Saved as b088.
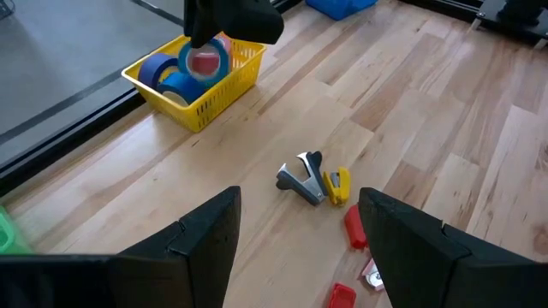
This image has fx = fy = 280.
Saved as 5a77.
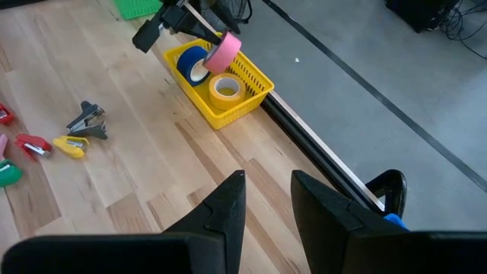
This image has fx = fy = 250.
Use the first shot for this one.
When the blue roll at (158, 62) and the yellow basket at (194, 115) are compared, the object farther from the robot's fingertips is the blue roll.
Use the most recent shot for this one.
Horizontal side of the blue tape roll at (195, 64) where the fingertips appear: right
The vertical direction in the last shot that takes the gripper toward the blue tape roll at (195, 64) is up.
